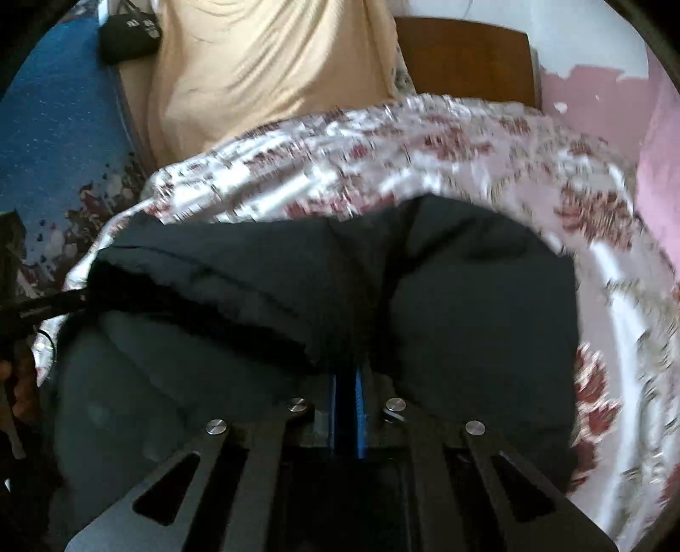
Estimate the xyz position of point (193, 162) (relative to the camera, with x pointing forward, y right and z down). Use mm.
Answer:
(485, -343, -291)

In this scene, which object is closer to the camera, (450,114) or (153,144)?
(450,114)

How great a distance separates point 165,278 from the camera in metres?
0.123

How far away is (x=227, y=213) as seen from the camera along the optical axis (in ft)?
1.177

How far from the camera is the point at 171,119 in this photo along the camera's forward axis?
74.5 cm

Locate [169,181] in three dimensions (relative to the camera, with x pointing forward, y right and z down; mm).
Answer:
(421, -353, -218)

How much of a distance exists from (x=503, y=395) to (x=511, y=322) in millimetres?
47

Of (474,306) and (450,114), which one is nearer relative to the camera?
(474,306)

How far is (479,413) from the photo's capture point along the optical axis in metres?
0.105

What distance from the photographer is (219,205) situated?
14.06 inches

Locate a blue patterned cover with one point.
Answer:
(55, 140)

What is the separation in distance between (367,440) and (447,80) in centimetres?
141.8

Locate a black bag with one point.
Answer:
[127,38]

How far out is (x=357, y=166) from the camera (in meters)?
0.390

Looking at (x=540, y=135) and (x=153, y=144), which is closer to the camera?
(x=540, y=135)

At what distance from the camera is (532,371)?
0.111m

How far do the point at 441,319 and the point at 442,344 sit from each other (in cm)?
1.6

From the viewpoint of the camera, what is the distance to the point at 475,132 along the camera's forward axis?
0.454 m
